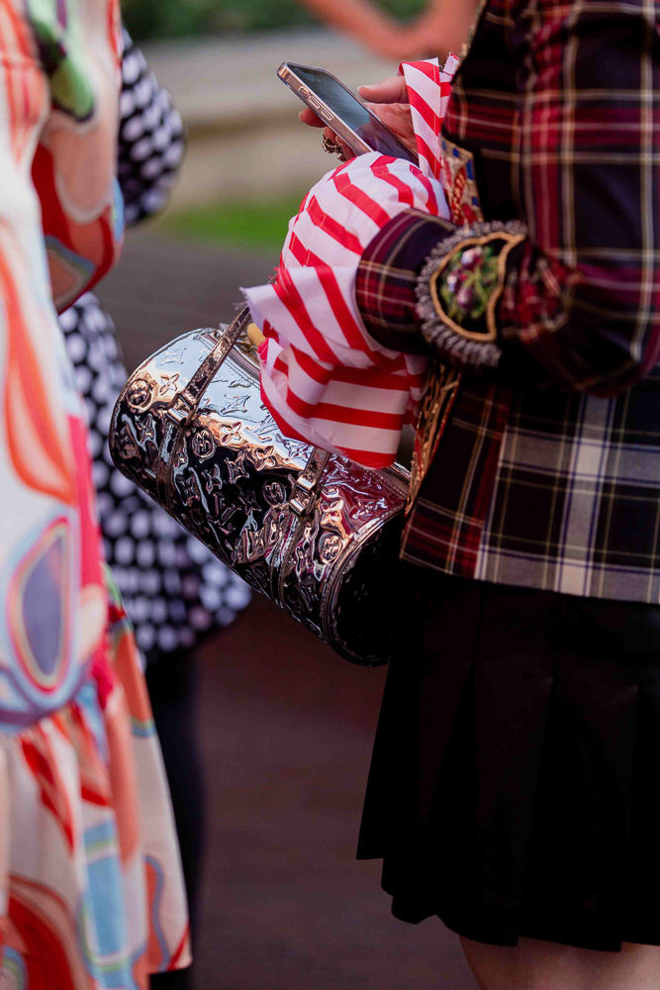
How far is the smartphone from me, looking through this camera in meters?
About 1.26 meters

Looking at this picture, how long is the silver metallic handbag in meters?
About 0.29 meters

